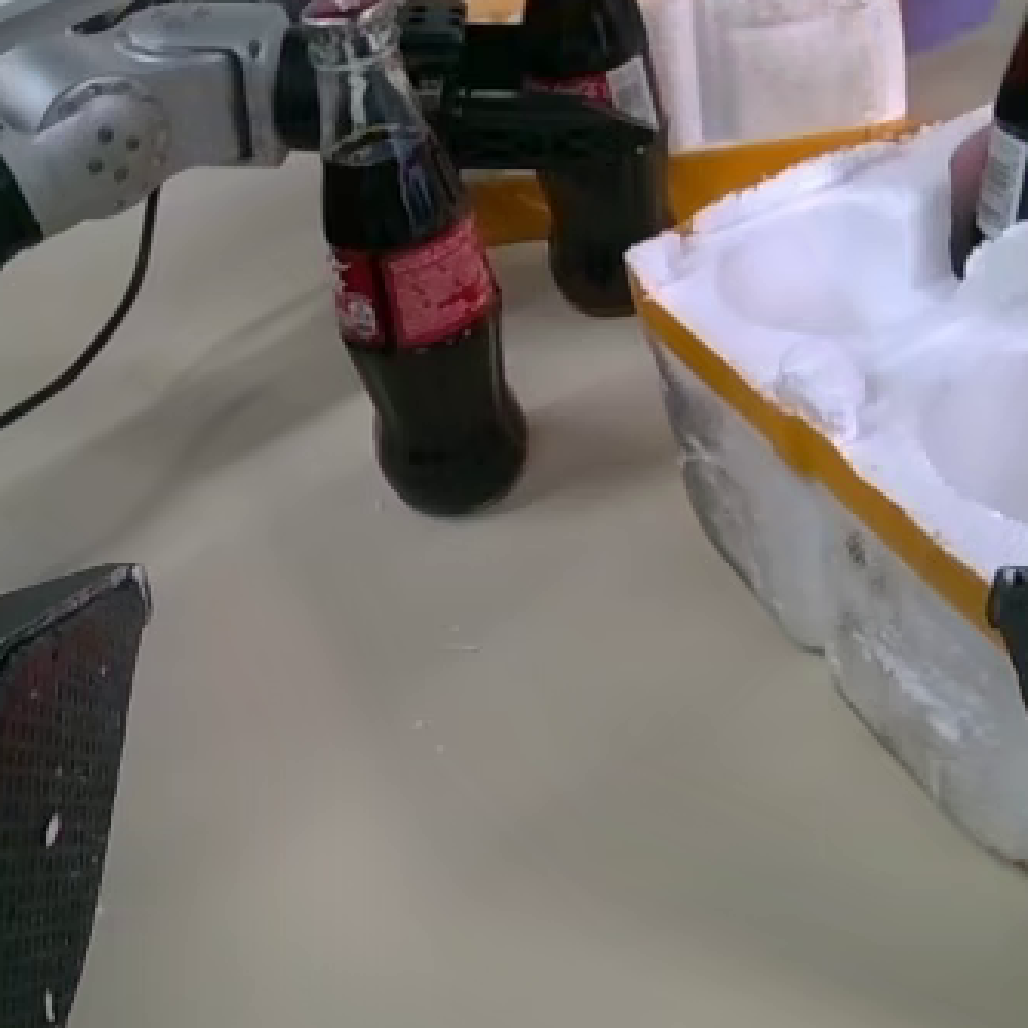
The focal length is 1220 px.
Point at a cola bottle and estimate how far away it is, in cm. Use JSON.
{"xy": [413, 269], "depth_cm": 37.1}
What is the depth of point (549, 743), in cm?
34.9
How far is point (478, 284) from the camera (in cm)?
38.9
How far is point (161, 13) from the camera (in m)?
0.451
